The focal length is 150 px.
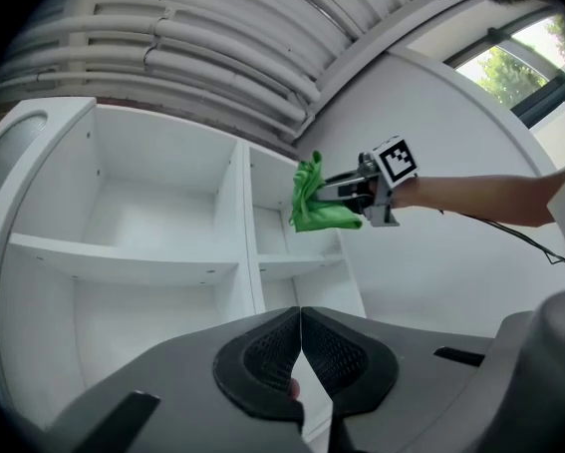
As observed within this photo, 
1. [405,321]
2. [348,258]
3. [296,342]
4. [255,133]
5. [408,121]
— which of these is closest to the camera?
[296,342]

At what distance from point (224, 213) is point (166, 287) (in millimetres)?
247

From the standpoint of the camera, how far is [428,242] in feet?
1.50

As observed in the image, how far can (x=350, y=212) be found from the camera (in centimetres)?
25.4

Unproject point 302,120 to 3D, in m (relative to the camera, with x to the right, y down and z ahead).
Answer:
(0.120, -0.715, 0.894)

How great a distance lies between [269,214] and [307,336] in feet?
1.91

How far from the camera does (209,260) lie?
206 millimetres

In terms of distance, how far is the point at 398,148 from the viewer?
0.18 meters

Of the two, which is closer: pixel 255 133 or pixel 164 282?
pixel 164 282

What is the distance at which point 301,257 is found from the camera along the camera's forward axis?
30.2 cm

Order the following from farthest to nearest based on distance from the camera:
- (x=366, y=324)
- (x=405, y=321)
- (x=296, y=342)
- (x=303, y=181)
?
(x=405, y=321), (x=303, y=181), (x=296, y=342), (x=366, y=324)

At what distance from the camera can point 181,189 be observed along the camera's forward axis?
46.5cm

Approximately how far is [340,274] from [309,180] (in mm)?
281

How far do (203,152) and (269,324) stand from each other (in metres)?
0.45

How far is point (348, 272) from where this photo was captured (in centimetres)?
37.5

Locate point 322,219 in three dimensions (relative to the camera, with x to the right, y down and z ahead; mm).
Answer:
(74, -14, 273)

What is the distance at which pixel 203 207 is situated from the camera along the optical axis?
1.604ft

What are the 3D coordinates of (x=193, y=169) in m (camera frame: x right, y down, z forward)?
(-0.268, -0.173, 0.413)

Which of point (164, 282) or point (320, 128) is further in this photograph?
point (320, 128)

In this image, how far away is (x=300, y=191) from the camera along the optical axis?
0.28 metres

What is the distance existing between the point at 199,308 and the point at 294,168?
1.627ft

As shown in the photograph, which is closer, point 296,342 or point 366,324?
point 366,324

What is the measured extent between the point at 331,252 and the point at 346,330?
38.4 centimetres
